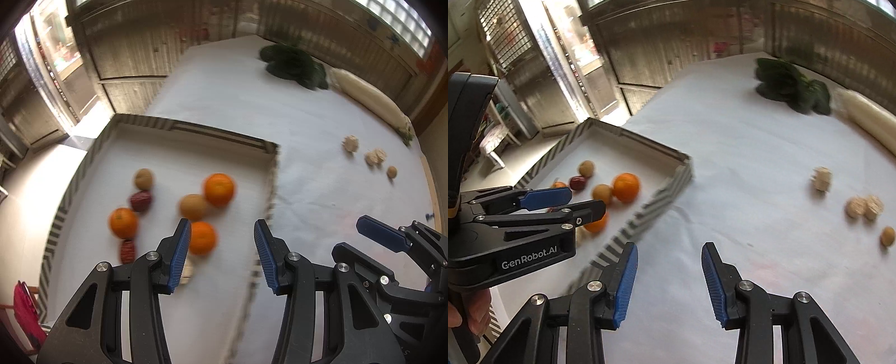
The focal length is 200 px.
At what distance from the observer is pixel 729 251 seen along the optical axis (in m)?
0.17

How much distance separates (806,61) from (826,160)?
0.39 metres

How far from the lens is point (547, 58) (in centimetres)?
120.3

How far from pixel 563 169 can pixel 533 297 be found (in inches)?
11.02

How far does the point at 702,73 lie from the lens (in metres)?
0.43

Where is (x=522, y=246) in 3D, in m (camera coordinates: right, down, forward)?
(-0.071, 0.029, 0.070)

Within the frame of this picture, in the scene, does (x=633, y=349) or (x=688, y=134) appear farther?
(x=688, y=134)

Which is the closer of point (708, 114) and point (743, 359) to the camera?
point (743, 359)

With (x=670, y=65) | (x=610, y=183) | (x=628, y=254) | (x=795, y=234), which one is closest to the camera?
(x=628, y=254)

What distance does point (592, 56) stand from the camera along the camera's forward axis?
1553 mm

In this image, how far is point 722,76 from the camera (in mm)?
405

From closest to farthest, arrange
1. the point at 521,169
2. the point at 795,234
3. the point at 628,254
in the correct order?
the point at 628,254 < the point at 795,234 < the point at 521,169

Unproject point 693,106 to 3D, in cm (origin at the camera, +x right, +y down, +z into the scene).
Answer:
(3.8, -13.6, 33.6)

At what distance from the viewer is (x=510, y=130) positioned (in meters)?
2.16

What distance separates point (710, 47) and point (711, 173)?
554 millimetres

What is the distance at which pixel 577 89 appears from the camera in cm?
160.8

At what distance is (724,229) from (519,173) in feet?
7.83

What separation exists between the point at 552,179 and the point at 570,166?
3.8 cm

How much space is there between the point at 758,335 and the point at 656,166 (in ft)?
0.74

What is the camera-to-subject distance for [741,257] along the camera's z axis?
0.552 ft

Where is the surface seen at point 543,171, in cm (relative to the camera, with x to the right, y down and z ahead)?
(-22.1, -2.2, 28.8)

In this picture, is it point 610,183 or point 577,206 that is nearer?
point 577,206

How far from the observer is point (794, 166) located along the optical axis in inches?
8.67
